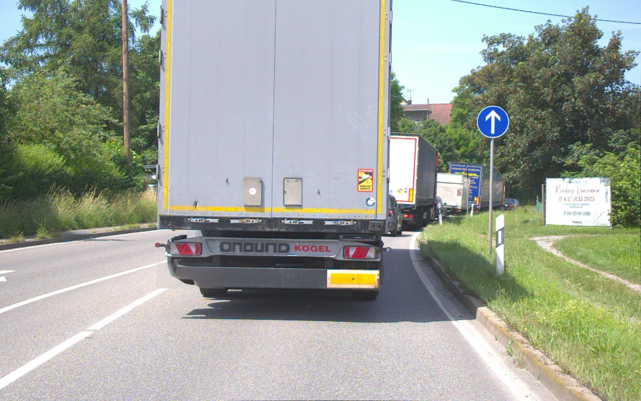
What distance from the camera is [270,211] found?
1243 centimetres

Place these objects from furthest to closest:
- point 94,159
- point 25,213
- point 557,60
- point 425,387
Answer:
1. point 557,60
2. point 94,159
3. point 25,213
4. point 425,387

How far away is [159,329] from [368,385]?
145 inches

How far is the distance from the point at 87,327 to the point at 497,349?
14.0 ft

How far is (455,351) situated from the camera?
421 inches

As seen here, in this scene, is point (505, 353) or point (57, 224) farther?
point (57, 224)

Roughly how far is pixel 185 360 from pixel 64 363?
3.33ft

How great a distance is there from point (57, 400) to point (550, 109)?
4066 cm

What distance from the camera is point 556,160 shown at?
46.1 m

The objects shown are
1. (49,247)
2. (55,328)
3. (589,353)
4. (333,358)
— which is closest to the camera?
(589,353)

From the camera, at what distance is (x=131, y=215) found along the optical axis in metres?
38.3

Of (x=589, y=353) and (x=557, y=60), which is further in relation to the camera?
(x=557, y=60)

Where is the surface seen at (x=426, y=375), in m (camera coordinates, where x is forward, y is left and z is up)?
(9.28, -0.88, -1.44)

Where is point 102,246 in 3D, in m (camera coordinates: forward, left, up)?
(26.37, 4.97, -1.15)

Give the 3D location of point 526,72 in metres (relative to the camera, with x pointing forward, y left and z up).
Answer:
(46.75, -8.52, 5.03)

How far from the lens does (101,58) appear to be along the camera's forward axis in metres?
54.2

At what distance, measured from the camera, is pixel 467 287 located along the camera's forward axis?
15.8 m

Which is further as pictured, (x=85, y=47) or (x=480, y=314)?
(x=85, y=47)

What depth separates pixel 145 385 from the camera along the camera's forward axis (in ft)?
28.6

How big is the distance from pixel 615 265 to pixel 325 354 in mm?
16686

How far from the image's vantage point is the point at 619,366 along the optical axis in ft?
28.2

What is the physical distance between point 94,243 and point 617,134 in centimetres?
2489

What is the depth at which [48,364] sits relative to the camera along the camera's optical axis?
31.3ft
